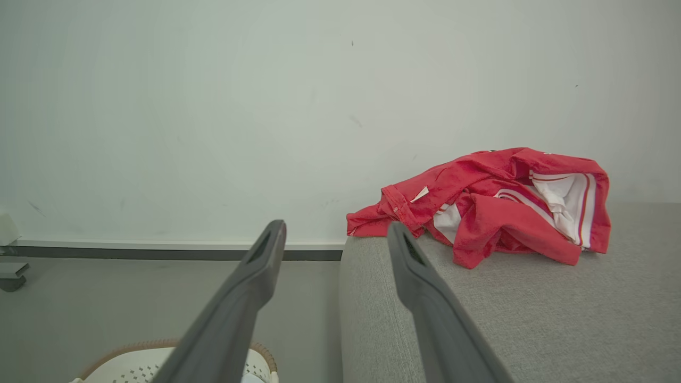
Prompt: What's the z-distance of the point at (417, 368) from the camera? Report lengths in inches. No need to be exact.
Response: 9 in or so.

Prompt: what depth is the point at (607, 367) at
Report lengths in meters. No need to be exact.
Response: About 0.19 m from the camera.

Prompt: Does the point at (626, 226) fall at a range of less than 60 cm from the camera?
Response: Yes

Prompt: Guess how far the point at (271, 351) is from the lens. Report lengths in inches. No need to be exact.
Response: Estimated at 23 in.

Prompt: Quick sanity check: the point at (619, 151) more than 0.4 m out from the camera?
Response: Yes

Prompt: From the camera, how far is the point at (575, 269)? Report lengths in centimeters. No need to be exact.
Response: Roughly 28 cm.

